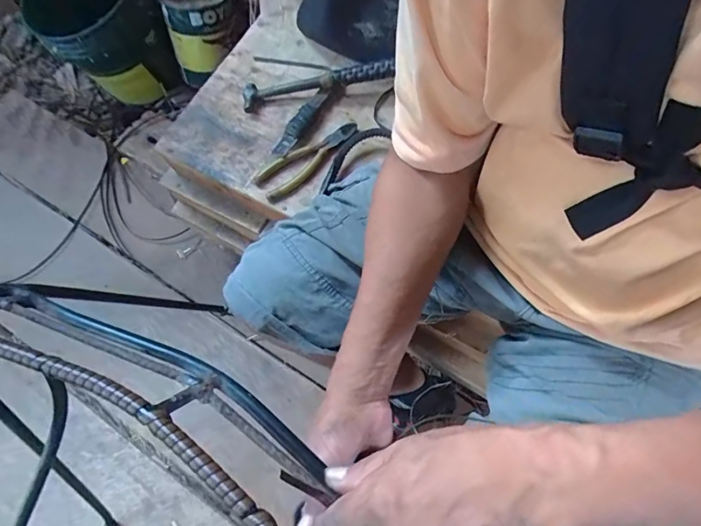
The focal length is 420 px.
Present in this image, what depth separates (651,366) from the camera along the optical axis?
35.8 centimetres

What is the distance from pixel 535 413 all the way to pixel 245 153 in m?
0.510

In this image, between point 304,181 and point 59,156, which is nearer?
point 304,181

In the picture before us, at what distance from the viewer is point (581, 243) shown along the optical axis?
0.301 meters

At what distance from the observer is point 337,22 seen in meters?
0.617

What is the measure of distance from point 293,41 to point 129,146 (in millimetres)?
604

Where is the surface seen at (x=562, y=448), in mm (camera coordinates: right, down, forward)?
(112, 98, 222)

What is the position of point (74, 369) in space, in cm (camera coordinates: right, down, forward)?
(-19.0, 7.3, 29.0)

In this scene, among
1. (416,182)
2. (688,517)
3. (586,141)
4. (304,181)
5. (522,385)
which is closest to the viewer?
(688,517)

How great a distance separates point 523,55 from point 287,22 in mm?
587

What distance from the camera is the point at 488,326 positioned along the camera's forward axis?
22.62 inches

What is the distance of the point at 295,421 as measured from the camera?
80.3 centimetres

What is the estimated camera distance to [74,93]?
4.552 feet

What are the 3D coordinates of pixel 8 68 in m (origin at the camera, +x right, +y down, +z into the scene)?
(-1.097, -0.623, 1.350)

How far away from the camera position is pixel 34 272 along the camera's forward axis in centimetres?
90.3

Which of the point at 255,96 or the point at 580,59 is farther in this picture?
the point at 255,96

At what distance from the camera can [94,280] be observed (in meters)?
0.894

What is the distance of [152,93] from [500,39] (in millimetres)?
1244

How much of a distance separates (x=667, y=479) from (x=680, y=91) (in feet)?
0.637

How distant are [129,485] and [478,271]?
753 millimetres

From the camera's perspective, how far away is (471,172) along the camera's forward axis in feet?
1.223

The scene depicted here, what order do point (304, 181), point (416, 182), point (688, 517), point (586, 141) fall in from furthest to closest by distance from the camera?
1. point (304, 181)
2. point (416, 182)
3. point (586, 141)
4. point (688, 517)

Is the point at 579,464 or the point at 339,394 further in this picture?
the point at 339,394
